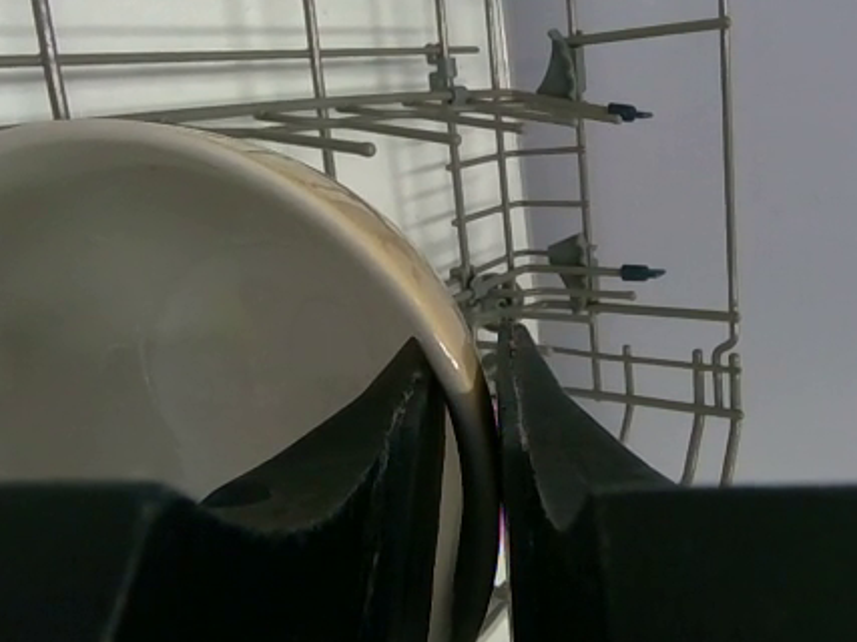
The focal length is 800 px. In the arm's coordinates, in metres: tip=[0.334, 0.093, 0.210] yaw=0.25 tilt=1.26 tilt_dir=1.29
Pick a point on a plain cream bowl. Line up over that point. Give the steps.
Plain cream bowl: at (99, 299)
Going straight down, the gripper lands at: (334, 341)
Gap right in the image ≈ -0.031 m
Gap up in the image ≈ 0.010 m
Image right, in the arm's axes = (cos(yaw), sin(yaw)) = (cos(0.25), sin(0.25)) = (0.969, 0.247)
Image up, in the arm's axes = (-sin(yaw), cos(yaw)) = (-0.247, 0.969)
Move = gap right · image right + gap up · image up = -0.031 · (0.969, 0.247) + 0.010 · (-0.247, 0.969) = (-0.033, 0.002) m
Goal = tip + move = (0.334, 0.093) + (-0.033, 0.002) = (0.301, 0.095) m
Length of the move = √((-0.033)² + 0.002²) = 0.033 m
Lined up to begin with (within 0.02 m)? 0.033 ≥ 0.02, so no
